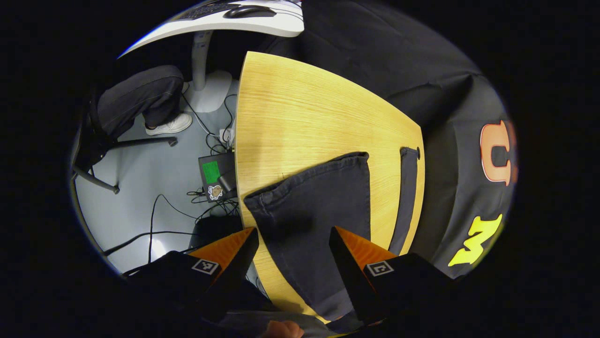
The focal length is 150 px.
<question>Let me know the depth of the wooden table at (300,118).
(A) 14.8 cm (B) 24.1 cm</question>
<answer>(A) 14.8 cm</answer>
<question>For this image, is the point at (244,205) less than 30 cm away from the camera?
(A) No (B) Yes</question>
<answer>(B) Yes</answer>
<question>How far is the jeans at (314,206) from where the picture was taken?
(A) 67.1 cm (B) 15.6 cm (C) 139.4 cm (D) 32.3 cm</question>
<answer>(B) 15.6 cm</answer>
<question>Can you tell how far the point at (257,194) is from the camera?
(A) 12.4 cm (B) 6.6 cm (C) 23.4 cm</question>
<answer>(A) 12.4 cm</answer>
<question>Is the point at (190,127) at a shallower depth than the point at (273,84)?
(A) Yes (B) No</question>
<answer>(B) No</answer>
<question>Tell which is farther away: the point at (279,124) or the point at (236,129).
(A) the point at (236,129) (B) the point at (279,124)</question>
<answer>(B) the point at (279,124)</answer>
